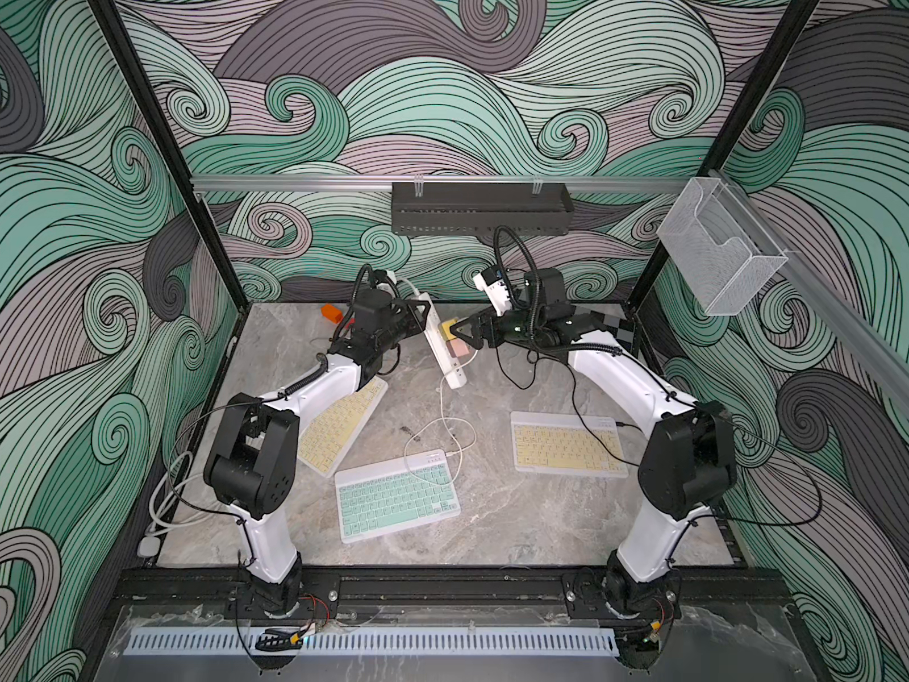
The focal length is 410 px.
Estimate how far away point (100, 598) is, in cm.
72.7
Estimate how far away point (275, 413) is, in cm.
51.4
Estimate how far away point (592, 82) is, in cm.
82.9
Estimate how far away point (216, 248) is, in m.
1.10
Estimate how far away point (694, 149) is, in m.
0.93
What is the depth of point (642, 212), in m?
1.05
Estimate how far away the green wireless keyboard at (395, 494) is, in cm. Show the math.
Edges: (336, 508), (454, 481)
Physical size ≈ 25.4 cm
Size in pixels = √((454 - 336)² + (508 - 481)²) = 121 px
Depth = focal length × physical size / size in pixels = 410 × 25.4 / 121 = 86.1 cm
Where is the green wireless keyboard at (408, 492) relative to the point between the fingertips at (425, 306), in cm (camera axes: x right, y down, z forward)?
-3.5, 39.8, -2.5
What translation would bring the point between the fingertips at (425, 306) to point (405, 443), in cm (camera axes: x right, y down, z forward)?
-4.4, 30.9, 3.9
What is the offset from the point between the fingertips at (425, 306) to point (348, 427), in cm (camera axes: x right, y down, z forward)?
-17.2, 27.1, 2.4
